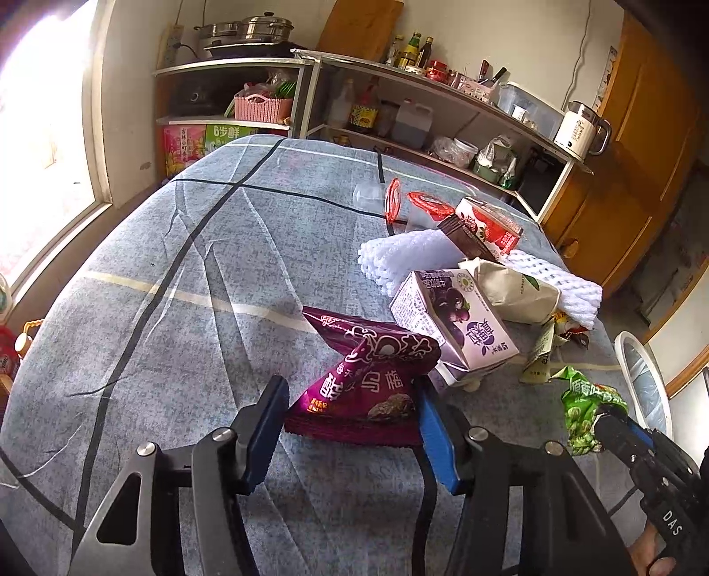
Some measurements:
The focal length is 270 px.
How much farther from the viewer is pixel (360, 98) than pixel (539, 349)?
Approx. 73.8 cm.

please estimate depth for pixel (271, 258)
Approx. 18.7 cm.

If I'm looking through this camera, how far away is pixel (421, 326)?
Approx. 14.7 cm.

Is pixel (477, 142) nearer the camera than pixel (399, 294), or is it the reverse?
Pixel (399, 294).

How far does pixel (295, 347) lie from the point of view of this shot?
Approx. 15.0 cm.

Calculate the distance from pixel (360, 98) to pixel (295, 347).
Approx. 121.1 cm.

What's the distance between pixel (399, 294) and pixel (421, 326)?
Approx. 2.9 cm.

